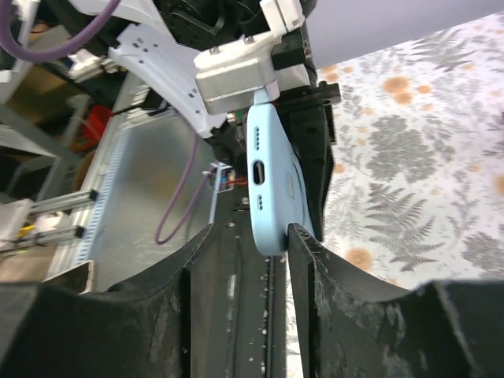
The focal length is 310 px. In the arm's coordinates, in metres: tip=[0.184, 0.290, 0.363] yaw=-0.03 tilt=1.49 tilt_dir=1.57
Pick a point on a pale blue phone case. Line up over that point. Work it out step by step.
Pale blue phone case: at (277, 197)
Going straight down, the gripper lands at: (354, 343)
Gap right in the picture ≈ 0.018 m (as if seen from straight overhead; perspective puts the point's pixel left of the landing spot)
Gap up in the picture ≈ 0.011 m
Picture right, in the arm's axes = (cos(yaw), sin(yaw)) = (cos(-0.03), sin(-0.03)) = (1.000, -0.030)
Picture up, in the arm's axes = (-sin(yaw), cos(yaw)) = (0.030, 1.000)
Move = gap right × picture right + gap up × picture up = 0.018 × (1.000, -0.030) + 0.011 × (0.030, 1.000) = (0.018, 0.010) m
Goal = tip + move = (0.184, 0.290) + (0.018, 0.010) = (0.202, 0.300) m
Length of the move = √(0.018² + 0.010²) = 0.021 m
Lined up before the move (within 0.02 m)? 0.021 ≥ 0.02, so no
